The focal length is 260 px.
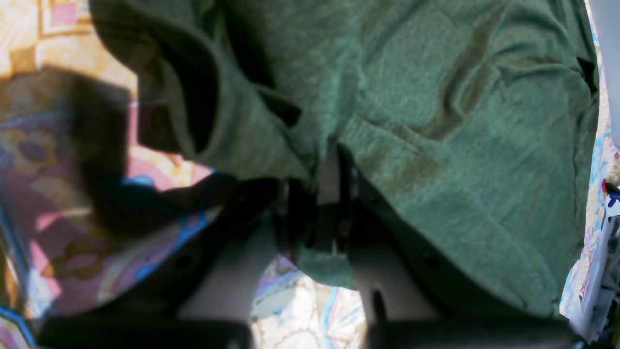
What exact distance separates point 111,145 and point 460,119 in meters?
0.18

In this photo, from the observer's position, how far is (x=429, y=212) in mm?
161

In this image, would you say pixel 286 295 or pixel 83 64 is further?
pixel 286 295

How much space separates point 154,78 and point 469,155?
0.598 ft

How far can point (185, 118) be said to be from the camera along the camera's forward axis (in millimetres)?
82

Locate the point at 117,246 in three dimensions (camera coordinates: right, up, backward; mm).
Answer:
(-66, -23, -87)

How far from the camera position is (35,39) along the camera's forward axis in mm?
71

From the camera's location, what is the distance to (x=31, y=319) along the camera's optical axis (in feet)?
0.26

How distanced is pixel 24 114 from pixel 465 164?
0.688ft

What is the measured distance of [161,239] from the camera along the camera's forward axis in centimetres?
9.4

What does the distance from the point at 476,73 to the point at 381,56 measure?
85mm

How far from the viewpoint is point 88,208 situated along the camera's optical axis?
0.269ft

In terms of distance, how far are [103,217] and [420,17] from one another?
0.563ft

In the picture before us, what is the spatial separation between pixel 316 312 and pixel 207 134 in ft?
0.36

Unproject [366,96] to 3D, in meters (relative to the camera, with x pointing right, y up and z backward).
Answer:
(0.025, 0.039, -0.128)

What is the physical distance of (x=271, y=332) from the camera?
0.423 ft

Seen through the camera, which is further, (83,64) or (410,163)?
(410,163)

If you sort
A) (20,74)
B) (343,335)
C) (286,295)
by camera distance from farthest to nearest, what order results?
1. (343,335)
2. (286,295)
3. (20,74)

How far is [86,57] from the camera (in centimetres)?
7.7

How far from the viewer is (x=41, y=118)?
0.07 meters

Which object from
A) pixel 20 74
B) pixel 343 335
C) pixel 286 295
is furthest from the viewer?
pixel 343 335

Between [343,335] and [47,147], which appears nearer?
[47,147]

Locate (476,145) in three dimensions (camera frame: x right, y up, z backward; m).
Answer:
(0.112, 0.022, -0.182)
